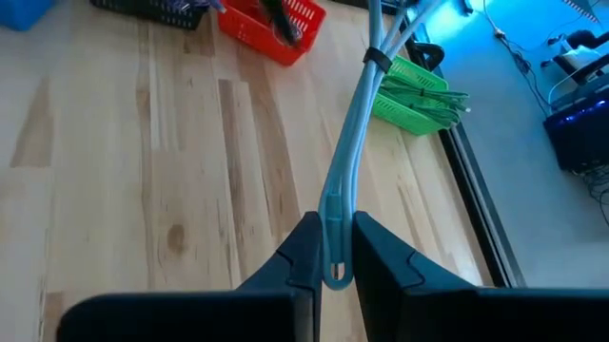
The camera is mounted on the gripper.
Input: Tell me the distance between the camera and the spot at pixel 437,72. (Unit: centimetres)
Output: About 70.2 cm from the camera.
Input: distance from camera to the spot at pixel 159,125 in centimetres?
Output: It's 38.3 cm away.
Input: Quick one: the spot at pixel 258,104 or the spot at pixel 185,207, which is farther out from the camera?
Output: It would be the spot at pixel 258,104.
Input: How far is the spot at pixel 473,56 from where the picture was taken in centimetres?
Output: It's about 248.9 cm away.
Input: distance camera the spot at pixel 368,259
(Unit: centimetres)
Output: Close to 7.8 cm.
